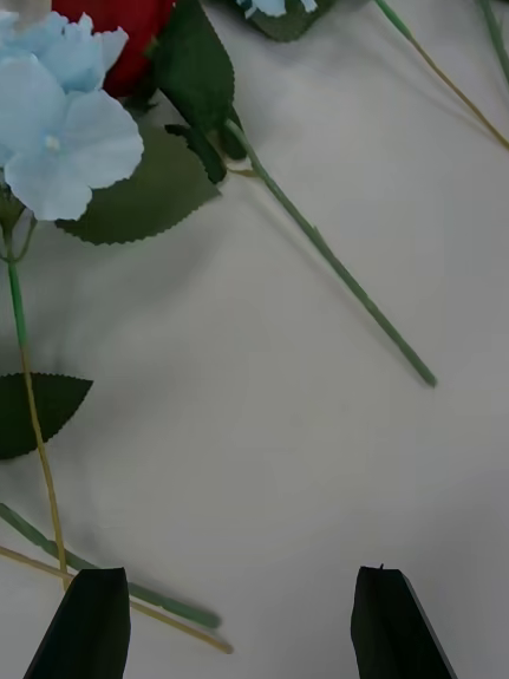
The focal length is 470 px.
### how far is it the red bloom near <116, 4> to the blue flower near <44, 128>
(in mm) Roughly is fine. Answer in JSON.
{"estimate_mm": 108}

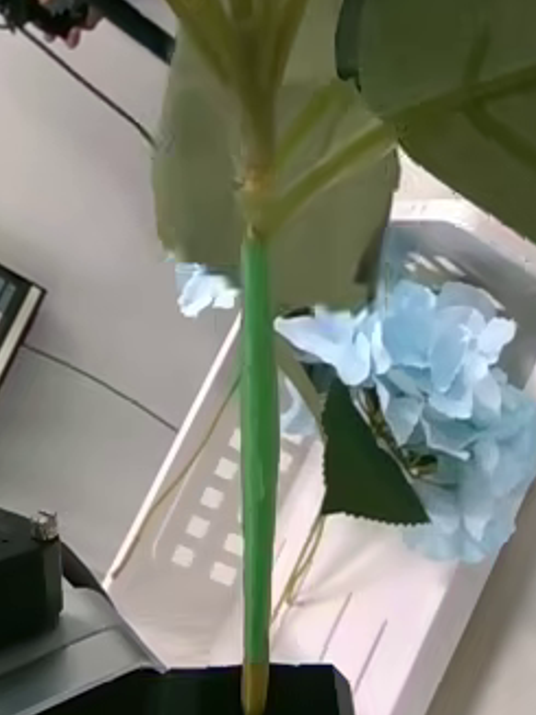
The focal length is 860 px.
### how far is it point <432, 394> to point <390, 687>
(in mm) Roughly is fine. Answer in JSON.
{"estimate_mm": 194}

